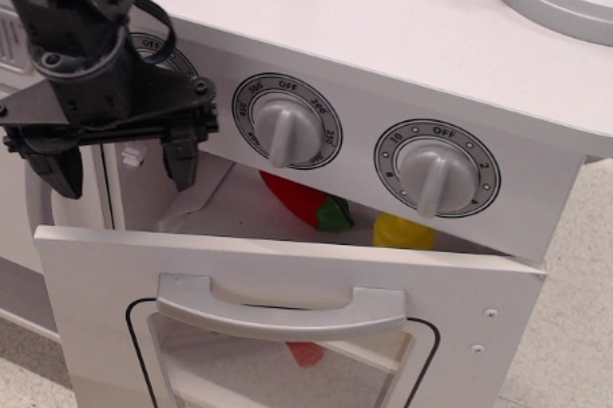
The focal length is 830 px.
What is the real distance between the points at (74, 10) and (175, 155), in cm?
10.5
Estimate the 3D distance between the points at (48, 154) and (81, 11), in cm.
9.7
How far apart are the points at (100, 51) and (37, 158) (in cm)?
7.9
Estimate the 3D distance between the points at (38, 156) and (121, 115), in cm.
4.9
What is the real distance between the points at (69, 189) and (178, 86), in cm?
8.4
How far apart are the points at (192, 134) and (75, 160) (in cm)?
8.1
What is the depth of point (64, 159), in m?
0.41
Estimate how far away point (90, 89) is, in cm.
34.7
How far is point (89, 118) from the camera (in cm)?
36.6
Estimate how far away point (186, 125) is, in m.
0.38
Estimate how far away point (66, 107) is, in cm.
35.8
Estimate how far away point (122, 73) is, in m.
0.36
